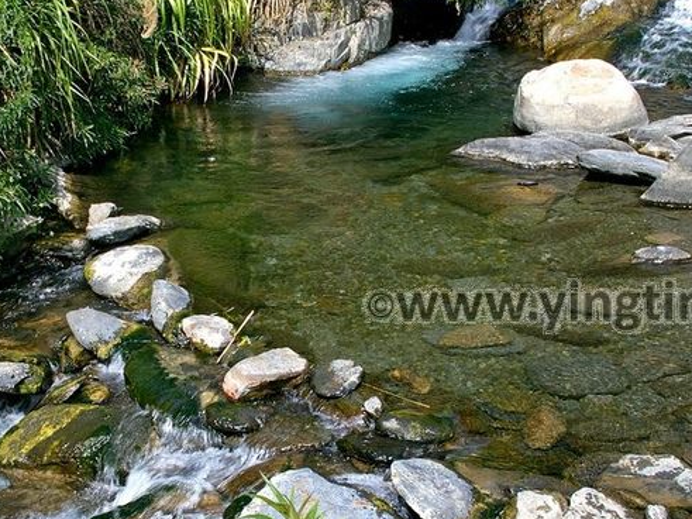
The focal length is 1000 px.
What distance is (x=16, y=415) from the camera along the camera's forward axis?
4.57 metres

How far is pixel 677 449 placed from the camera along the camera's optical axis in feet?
13.2

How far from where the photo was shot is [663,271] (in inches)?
222

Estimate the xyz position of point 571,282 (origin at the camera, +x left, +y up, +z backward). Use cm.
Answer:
(-120, -13, -554)

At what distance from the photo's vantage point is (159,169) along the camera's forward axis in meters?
7.46

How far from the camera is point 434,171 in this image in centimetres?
734

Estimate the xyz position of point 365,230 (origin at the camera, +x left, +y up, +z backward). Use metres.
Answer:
(-0.12, 0.18, -6.30)

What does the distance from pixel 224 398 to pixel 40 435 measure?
837 millimetres

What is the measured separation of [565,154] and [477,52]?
4041 millimetres

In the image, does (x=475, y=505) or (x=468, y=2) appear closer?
(x=475, y=505)

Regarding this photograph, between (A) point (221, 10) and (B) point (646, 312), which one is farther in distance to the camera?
(A) point (221, 10)

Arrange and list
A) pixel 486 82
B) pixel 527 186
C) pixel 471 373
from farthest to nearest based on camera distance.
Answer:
pixel 486 82 → pixel 527 186 → pixel 471 373

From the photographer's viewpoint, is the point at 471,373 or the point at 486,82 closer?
the point at 471,373

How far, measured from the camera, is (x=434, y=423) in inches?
167

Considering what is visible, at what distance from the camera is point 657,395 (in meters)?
4.44

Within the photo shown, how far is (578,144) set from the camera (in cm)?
756

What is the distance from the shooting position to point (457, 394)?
176 inches

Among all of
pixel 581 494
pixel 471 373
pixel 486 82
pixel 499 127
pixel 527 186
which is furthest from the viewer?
pixel 486 82

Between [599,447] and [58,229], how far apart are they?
3.71 metres

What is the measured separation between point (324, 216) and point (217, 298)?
1.35 meters

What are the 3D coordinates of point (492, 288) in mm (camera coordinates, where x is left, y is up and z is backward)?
(-777, -158, -5466)

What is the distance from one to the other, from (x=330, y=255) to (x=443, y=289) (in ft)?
2.60

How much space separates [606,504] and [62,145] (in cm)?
481
